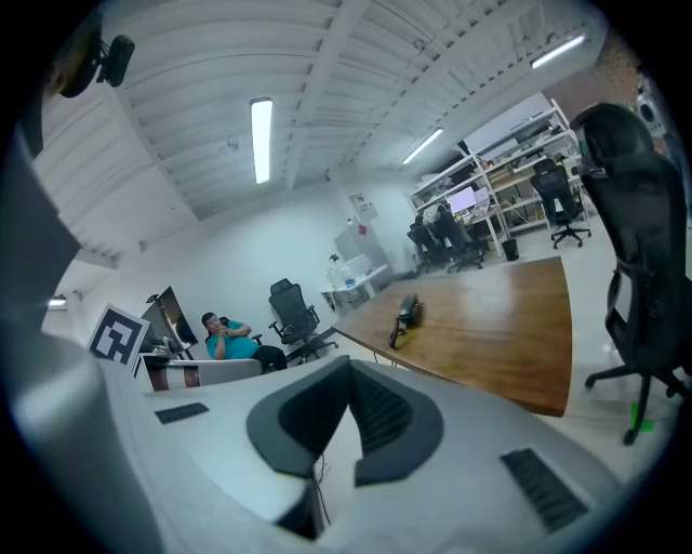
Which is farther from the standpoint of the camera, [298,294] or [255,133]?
[298,294]

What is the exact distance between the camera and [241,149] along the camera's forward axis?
4.753 ft

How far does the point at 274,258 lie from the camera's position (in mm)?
2346

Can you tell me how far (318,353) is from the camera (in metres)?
2.052

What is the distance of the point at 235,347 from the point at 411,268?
3256mm

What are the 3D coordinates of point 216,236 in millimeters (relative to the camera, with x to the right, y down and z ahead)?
(-1987, -549, 2009)

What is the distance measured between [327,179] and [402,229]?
6.297 ft

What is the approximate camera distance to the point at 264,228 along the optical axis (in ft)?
7.641

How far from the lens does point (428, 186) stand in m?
3.398

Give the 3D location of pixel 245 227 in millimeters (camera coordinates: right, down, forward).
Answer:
(-1594, -698, 2212)

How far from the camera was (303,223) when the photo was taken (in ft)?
8.532

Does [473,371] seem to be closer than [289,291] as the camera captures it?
Yes

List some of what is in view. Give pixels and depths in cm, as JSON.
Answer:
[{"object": "telephone", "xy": [407, 312], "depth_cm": 53.4}]

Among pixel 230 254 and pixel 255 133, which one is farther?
pixel 230 254

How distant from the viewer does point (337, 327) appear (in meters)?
0.834

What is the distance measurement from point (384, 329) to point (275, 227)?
242.7 cm

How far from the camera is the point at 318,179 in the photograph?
294.4 cm

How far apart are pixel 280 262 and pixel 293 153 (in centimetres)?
158.3
